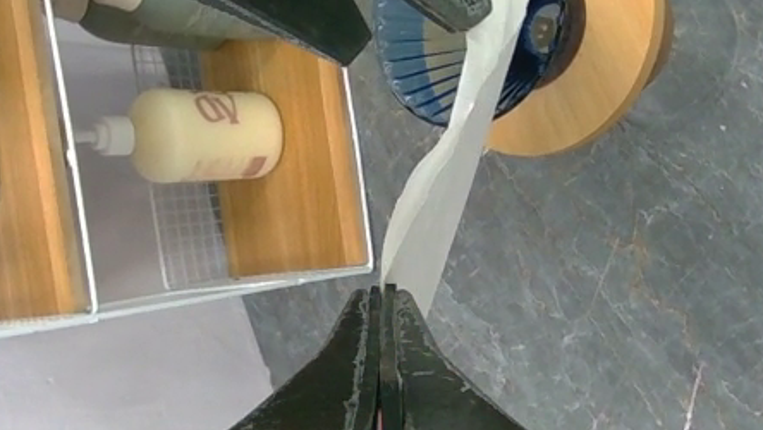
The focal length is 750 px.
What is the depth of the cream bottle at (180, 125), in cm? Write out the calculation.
Real size: about 7.3 cm
Endpoints: (180, 90), (180, 181)
Apparent size = 181 - 90 = 91 px
Distance = focal length * real size / apparent size = 750 * 7.3 / 91 = 60.2 cm
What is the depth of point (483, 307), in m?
0.546
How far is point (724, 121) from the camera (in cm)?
42.1
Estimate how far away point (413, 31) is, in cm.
33.4
